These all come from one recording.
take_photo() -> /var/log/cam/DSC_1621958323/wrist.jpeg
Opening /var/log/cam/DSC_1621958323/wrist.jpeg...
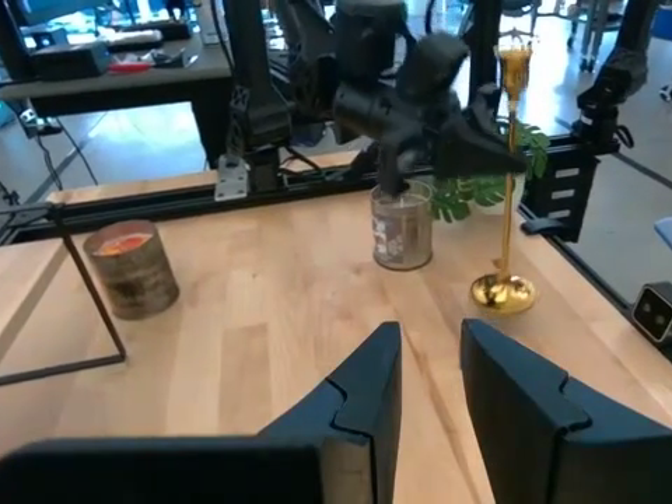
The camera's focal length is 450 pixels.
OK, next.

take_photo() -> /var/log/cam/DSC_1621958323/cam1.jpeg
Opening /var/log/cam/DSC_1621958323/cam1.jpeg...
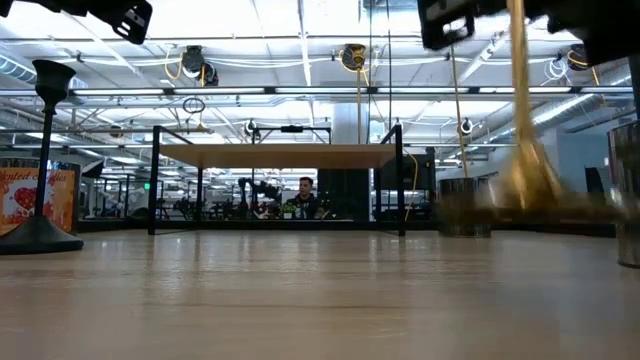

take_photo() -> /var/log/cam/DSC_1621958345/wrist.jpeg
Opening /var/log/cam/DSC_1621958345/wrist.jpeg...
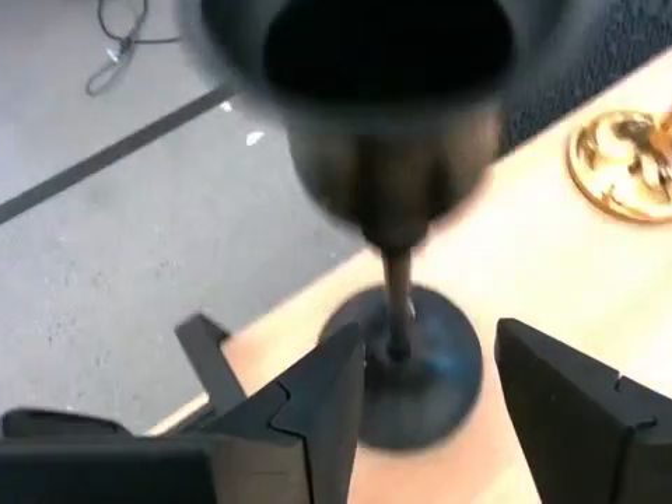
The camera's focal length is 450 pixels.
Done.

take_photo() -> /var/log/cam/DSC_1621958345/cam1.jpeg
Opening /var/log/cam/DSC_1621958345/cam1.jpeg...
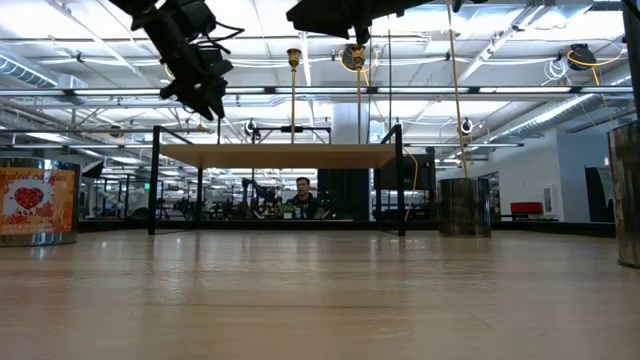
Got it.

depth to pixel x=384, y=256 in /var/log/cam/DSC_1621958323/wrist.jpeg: 56.7 centimeters
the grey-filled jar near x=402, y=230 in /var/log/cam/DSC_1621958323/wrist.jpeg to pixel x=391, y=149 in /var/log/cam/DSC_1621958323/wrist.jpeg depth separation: 16.8 centimeters
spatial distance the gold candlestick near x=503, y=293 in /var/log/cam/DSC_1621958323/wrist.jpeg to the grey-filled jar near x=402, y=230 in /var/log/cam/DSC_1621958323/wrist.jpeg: 13.7 centimeters
